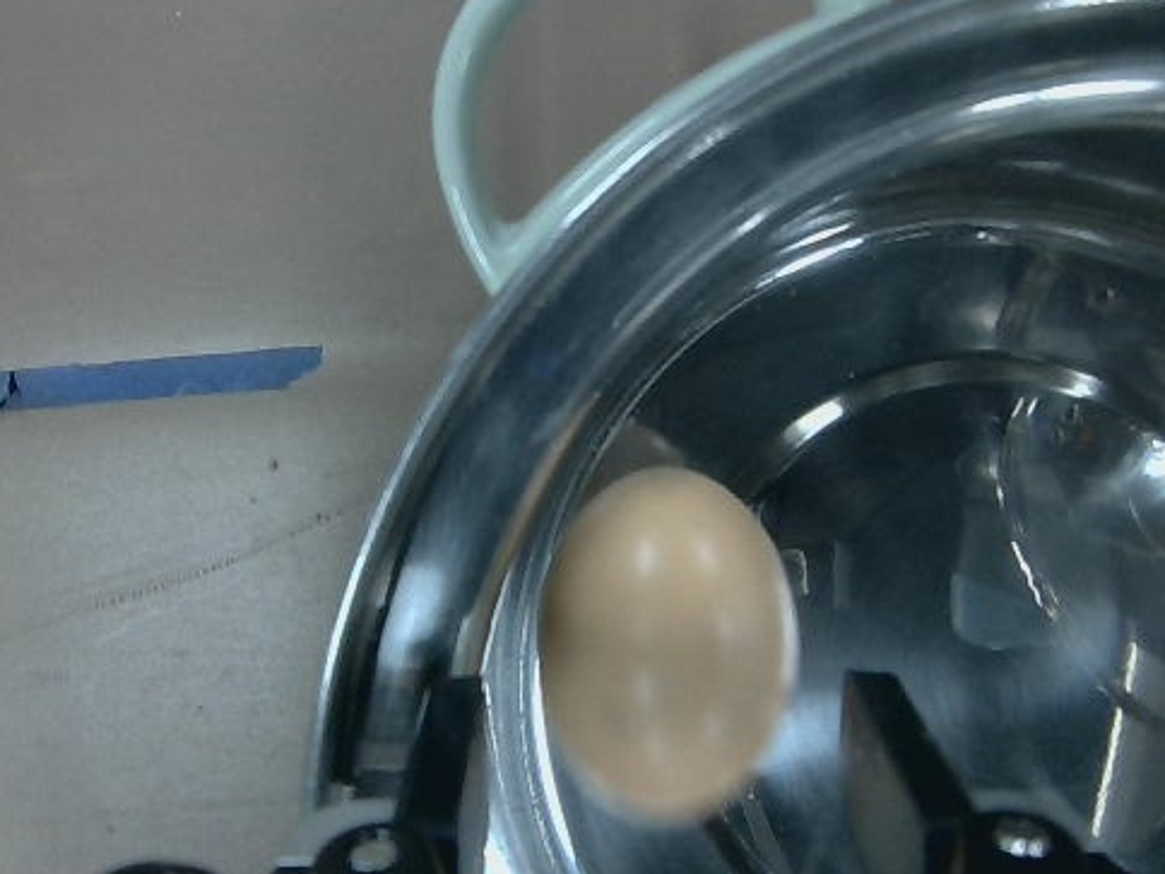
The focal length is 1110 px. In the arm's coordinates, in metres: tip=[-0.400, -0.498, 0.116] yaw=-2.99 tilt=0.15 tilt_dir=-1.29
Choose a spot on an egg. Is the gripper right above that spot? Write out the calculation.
Egg: pixel (667, 627)
Where the gripper would land: (649, 679)
Offset right in the image ~ 0.003 m
Offset up in the image ~ 0.010 m
Image right, in the arm's axes = (cos(yaw), sin(yaw)) = (cos(-2.99), sin(-2.99)) = (-0.989, -0.151)
Image up, in the arm's axes = (-sin(yaw), cos(yaw)) = (0.151, -0.989)
Move = offset right * image right + offset up * image up = 0.003 * (-0.989, -0.151) + 0.010 * (0.151, -0.989) = (-0.001, -0.010) m
Goal = tip + move = (-0.400, -0.498) + (-0.001, -0.010) = (-0.401, -0.508) m
Distance to move = sqrt((-0.001)**2 + (-0.010)**2) = 0.010 m
Lined up (within 0.02 m)? 0.010 < 0.02, so yes
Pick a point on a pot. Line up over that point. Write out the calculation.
Pot: pixel (961, 273)
Where the gripper would land: (649, 679)
Offset right in the image ~ 0.064 m
Offset up in the image ~ 0.074 m
Image right, in the arm's axes = (cos(yaw), sin(yaw)) = (cos(-2.99), sin(-2.99)) = (-0.989, -0.151)
Image up, in the arm's axes = (-sin(yaw), cos(yaw)) = (0.151, -0.989)
Move = offset right * image right + offset up * image up = 0.064 * (-0.989, -0.151) + 0.074 * (0.151, -0.989) = (-0.052, -0.083) m
Goal = tip + move = (-0.400, -0.498) + (-0.052, -0.083) = (-0.452, -0.581) m
Distance to move = sqrt((-0.052)**2 + (-0.083)**2) = 0.098 m
Already lined up (within 0.02 m)? 0.098 >= 0.02, so no
